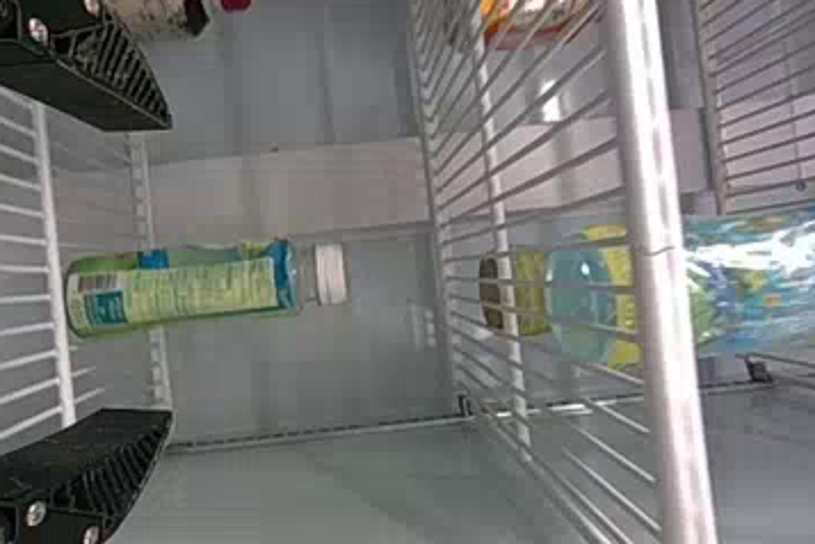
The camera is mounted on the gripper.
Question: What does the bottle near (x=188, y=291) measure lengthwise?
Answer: about 0.175 meters

